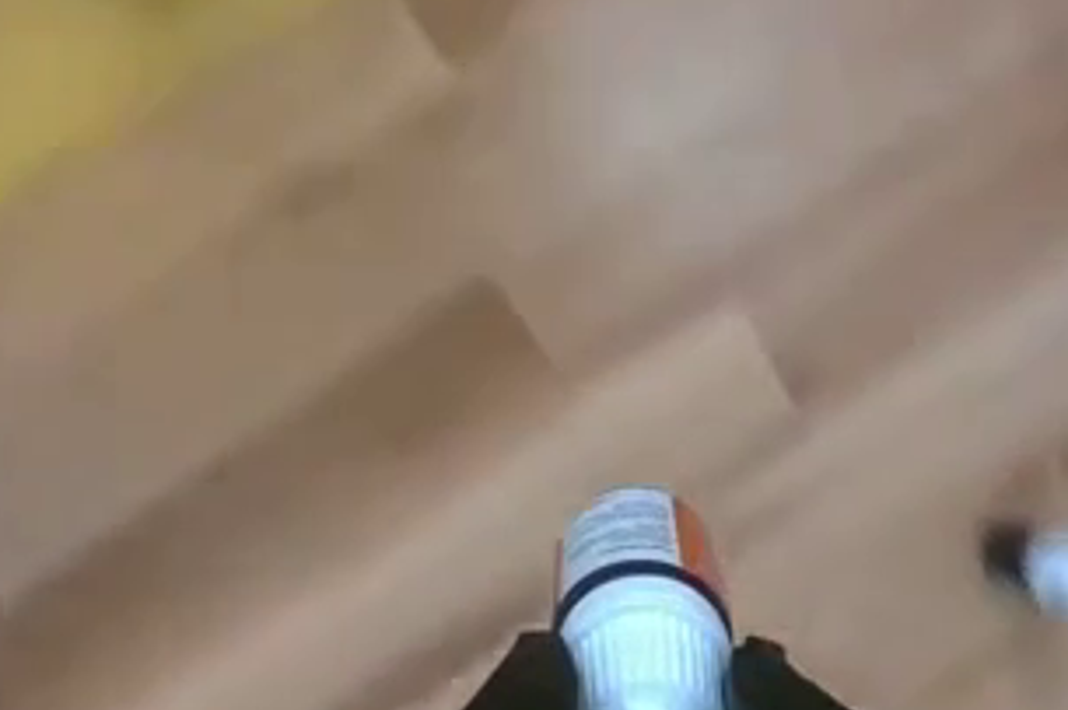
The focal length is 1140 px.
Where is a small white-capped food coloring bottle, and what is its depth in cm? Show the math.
Position in the image: (639, 645)
Endpoints: (577, 671), (729, 644)
Span in the image = sqrt((729 - 577)^2 + (671 - 644)^2) = 154 px
Physical span: about 1.4 cm
Depth = focal length * physical span / span in the image = 1140 * 1.4 / 154 = 10.4 cm
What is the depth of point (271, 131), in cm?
26.9
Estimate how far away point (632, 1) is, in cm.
27.8
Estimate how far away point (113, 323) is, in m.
0.272
